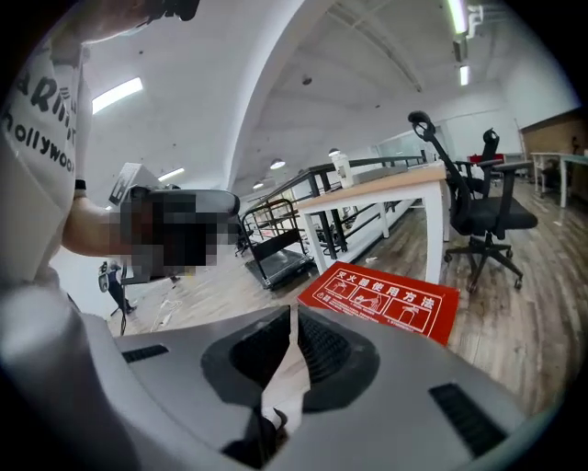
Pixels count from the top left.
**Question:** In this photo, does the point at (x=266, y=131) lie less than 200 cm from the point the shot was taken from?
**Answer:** no

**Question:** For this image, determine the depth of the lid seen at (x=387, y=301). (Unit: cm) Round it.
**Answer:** 25 cm

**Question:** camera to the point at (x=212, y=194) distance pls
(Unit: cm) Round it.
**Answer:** 13 cm

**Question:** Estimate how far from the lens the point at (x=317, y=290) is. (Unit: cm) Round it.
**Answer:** 38 cm

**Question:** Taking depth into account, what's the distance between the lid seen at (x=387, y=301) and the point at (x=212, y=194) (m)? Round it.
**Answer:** 0.35 m

